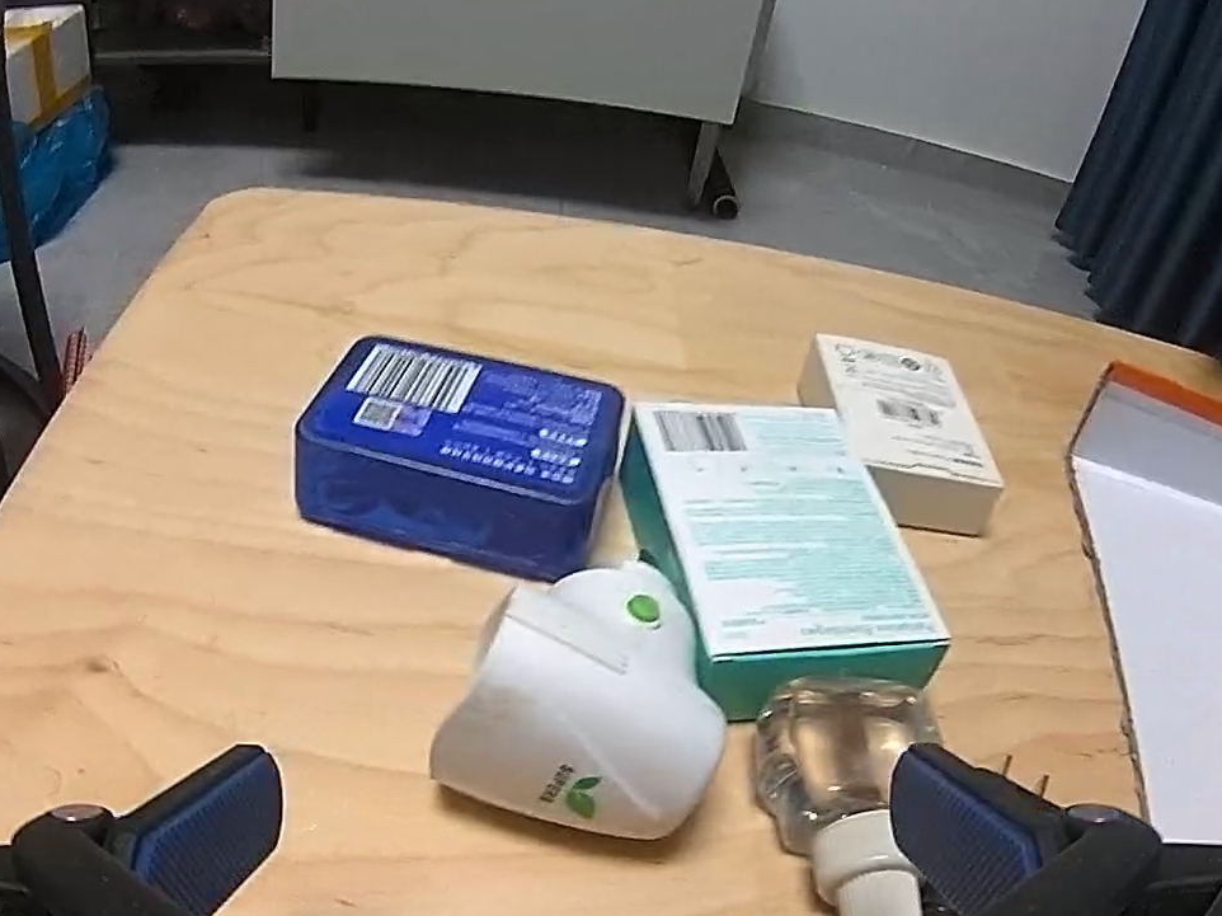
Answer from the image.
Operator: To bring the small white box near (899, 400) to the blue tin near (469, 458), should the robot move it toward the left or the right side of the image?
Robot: left
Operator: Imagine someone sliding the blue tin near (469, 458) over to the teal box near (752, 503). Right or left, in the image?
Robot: right
